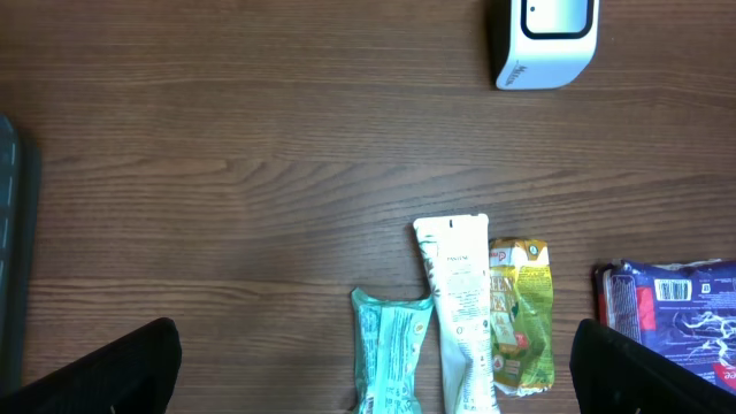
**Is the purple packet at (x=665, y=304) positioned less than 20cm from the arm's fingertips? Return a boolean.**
false

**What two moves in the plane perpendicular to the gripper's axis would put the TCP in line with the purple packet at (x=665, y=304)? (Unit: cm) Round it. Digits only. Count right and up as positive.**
27, -15

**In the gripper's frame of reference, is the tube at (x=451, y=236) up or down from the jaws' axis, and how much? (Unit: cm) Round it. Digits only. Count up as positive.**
-11

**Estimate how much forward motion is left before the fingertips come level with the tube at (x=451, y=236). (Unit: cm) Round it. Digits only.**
24

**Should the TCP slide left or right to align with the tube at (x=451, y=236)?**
right

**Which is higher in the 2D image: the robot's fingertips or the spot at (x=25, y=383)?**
the robot's fingertips

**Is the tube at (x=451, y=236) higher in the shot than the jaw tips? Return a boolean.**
true

